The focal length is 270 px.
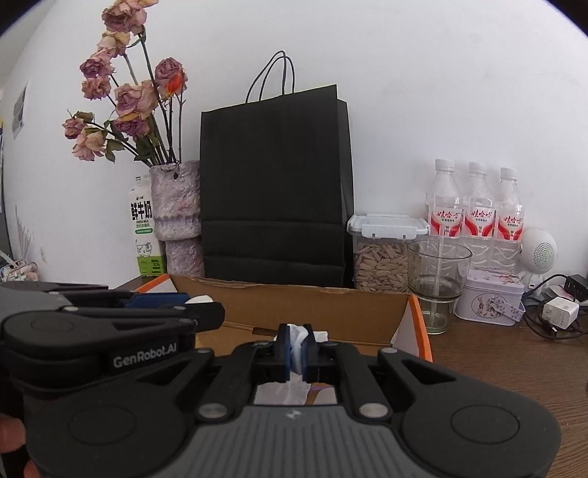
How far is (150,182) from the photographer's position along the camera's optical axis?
519 millimetres

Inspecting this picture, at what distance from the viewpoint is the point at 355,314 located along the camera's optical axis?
30.1cm

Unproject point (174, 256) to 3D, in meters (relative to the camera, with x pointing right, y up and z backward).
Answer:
(-0.242, 0.018, -0.512)

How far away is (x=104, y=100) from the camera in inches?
23.24

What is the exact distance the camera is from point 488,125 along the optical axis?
34.2cm

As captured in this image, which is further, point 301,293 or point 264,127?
point 264,127

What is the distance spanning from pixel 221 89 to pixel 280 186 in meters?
0.301

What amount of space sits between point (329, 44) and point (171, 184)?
0.400m

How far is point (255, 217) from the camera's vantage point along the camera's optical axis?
427 mm

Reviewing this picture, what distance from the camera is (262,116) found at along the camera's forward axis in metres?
0.376

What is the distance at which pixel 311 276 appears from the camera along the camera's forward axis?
1.374ft

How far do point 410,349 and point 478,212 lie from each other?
0.287 metres

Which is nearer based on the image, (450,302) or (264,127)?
(450,302)

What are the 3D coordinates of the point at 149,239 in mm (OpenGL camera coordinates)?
(-323, 59, -545)

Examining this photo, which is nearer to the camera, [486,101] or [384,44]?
[486,101]

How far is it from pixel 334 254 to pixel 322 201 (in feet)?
0.257

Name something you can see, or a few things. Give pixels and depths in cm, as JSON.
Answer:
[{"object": "crumpled white tissue", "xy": [298, 336], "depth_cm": 11.8}, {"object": "box", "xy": [312, 305], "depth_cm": 31.3}, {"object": "tin", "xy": [491, 296], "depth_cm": 31.1}]

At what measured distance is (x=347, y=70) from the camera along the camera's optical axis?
39.5cm
